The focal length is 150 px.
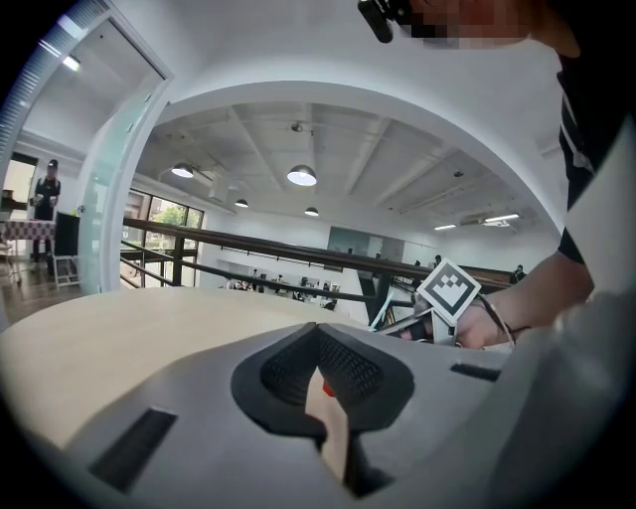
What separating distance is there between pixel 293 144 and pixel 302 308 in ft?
13.250

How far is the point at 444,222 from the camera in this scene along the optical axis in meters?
5.562

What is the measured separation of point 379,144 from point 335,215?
3.465 metres

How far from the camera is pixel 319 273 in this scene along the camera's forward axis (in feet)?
21.418

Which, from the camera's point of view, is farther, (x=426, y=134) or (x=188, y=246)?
(x=188, y=246)

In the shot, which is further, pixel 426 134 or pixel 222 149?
pixel 222 149

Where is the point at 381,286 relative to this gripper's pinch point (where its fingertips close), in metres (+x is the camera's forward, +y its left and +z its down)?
(0.675, -0.347, 0.138)

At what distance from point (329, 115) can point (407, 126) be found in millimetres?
1565

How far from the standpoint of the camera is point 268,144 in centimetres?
328.3

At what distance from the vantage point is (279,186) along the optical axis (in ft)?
18.229

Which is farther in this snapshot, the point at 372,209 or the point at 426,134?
the point at 372,209

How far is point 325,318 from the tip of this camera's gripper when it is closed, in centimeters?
42.3

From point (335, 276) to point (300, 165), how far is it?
508.3 centimetres

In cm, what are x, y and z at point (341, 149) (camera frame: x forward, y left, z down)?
(339.1, -62.1, -265.2)

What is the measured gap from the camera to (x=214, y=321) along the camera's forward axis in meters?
0.326

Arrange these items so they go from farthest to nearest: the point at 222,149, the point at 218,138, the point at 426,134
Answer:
the point at 222,149
the point at 218,138
the point at 426,134

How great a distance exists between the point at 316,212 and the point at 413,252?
4843 millimetres

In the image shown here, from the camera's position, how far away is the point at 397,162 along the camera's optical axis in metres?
3.373

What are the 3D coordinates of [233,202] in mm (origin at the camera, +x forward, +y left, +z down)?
(6049, 3782, -2263)

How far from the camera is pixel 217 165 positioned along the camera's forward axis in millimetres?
3677

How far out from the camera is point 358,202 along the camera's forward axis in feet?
20.238

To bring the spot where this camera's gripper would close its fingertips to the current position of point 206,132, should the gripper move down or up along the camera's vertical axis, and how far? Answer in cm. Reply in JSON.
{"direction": "up", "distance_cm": 283.0}

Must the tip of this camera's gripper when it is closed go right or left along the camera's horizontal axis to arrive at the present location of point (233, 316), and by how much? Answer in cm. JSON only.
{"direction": "left", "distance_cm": 25.0}

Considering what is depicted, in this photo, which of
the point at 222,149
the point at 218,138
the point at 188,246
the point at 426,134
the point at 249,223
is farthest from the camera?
the point at 249,223

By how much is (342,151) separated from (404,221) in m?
4.473

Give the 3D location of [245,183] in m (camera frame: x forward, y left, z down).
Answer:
(5.402, 2.868, -2.790)

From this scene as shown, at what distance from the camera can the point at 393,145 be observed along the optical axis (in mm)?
2830
